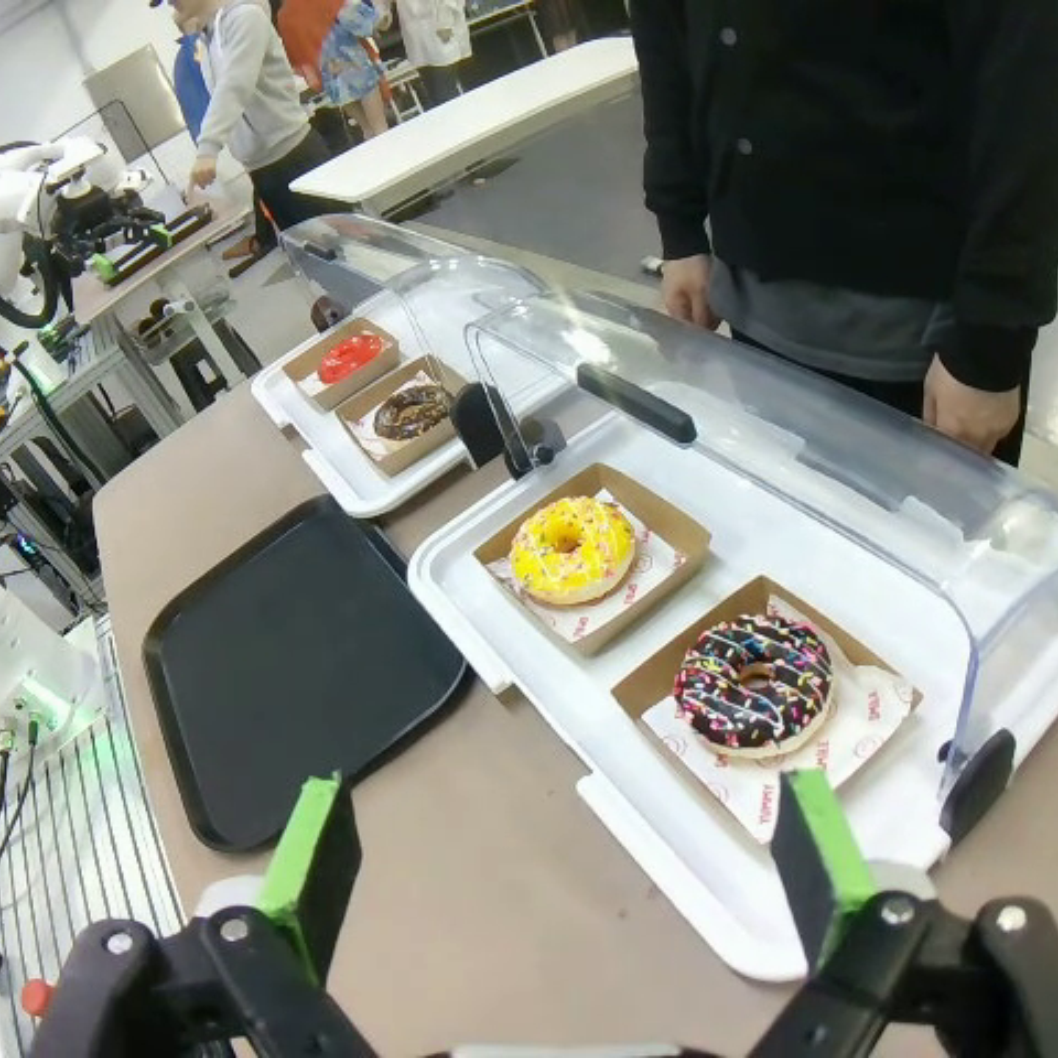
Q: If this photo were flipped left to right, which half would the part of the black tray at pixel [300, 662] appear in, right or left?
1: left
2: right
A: 2
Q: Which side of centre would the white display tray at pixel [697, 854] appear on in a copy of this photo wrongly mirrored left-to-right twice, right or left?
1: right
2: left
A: 1
